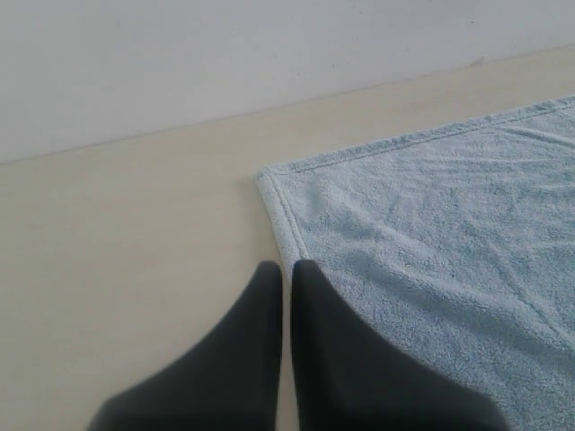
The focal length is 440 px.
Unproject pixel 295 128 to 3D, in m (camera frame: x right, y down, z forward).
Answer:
(0.012, -0.092, 0.613)

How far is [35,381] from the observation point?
342mm

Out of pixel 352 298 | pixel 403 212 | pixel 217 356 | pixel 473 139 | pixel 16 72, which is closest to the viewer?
pixel 217 356

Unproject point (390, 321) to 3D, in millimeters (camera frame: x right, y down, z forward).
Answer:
(76, 93, 326)

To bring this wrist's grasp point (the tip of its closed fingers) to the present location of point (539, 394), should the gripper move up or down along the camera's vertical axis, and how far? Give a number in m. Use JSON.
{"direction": "down", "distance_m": 0.088}

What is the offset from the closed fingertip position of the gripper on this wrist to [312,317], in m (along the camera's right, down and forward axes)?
(0.003, -0.008, -0.034)

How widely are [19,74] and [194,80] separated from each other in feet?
0.762

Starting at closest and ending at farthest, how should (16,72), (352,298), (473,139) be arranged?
(352,298)
(473,139)
(16,72)

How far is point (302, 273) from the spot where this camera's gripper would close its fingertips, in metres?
0.015

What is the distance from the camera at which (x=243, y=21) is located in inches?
24.26

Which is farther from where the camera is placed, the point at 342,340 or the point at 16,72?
the point at 16,72

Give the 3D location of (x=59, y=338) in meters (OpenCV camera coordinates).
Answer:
(-0.189, 0.120, 0.373)

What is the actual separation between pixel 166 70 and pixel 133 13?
8.5 centimetres

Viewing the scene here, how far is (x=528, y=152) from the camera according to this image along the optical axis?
1.534ft

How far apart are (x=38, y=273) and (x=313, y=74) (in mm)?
452

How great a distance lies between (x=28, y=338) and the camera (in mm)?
379

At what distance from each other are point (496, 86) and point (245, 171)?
1.195ft

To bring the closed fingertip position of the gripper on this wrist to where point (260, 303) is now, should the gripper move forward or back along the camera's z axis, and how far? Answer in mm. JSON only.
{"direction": "back", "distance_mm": 29}

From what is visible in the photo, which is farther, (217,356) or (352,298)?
(352,298)

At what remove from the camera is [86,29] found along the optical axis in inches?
23.25

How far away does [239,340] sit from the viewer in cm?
7.6

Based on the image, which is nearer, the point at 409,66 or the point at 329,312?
the point at 329,312

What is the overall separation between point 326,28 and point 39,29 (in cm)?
38.4

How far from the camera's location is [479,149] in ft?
1.604

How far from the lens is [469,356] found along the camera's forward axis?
295mm

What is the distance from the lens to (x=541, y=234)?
0.369m

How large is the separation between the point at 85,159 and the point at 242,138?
0.766 feet
